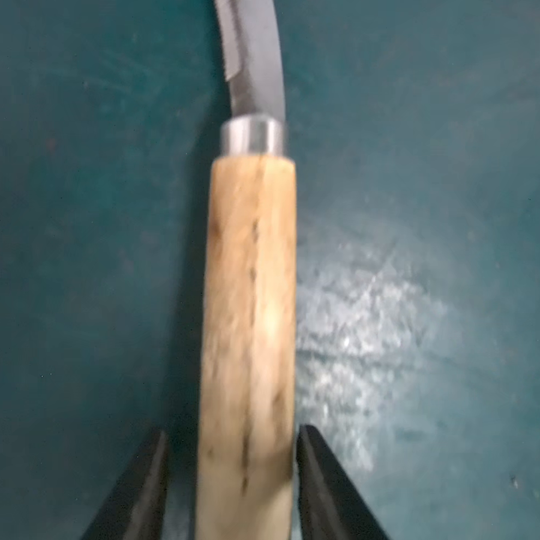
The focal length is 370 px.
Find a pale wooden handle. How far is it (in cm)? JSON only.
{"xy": [244, 500], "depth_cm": 7.9}
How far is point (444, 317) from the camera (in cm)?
10.3
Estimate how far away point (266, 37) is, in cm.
9.2
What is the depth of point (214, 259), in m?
0.083
